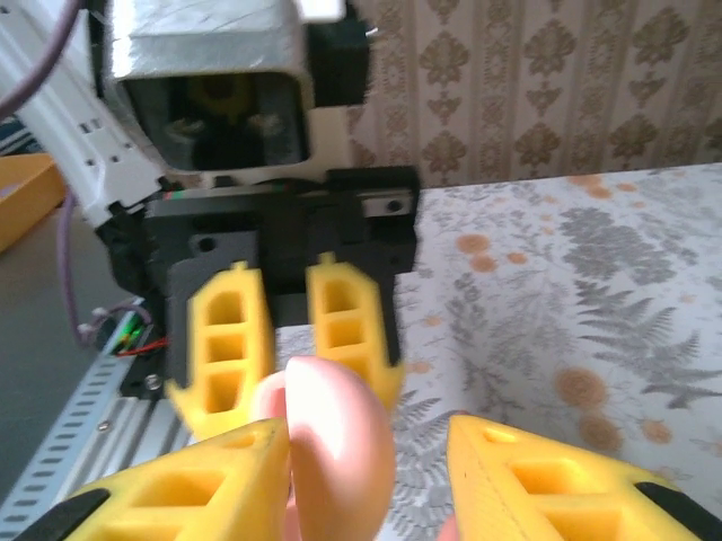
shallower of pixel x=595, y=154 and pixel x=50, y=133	pixel x=50, y=133
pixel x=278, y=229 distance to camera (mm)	149
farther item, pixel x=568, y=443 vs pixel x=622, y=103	pixel x=622, y=103
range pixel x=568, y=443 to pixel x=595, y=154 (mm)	519
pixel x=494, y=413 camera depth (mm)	346
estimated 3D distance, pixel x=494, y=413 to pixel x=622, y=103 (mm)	532
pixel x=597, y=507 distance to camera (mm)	58
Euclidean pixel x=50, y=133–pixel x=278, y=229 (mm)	287
